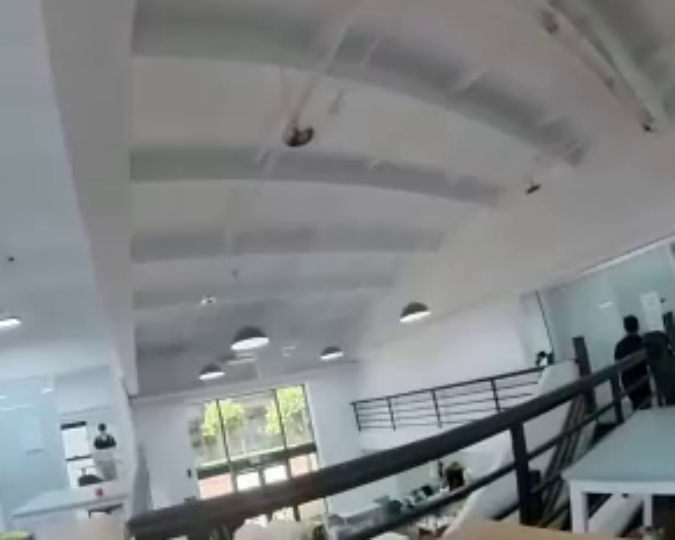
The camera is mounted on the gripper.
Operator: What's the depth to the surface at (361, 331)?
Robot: Approx. 8.08 meters
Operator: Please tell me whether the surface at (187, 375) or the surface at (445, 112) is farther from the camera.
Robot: The surface at (187, 375)
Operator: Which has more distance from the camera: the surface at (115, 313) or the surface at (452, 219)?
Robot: The surface at (452, 219)
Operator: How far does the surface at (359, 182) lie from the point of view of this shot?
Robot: Approx. 4.57 meters
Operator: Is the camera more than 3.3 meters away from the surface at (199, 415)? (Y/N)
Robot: Y
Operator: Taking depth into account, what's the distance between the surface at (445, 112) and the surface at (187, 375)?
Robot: Approx. 6.03 meters
